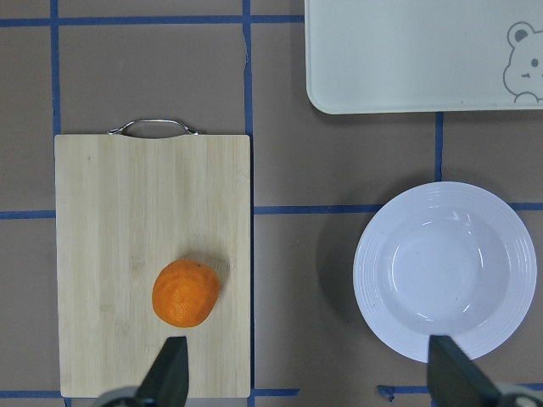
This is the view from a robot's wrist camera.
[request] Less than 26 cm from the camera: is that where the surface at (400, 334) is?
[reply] No.
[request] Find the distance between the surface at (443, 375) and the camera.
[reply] Approximately 13.4 cm.
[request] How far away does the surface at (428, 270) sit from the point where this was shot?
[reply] Approximately 50.1 cm.
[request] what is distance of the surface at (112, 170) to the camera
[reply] Approximately 48.9 cm.
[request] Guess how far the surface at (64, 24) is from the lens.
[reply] Approximately 48.5 cm.
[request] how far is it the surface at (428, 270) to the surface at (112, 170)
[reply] Approximately 41.8 cm.
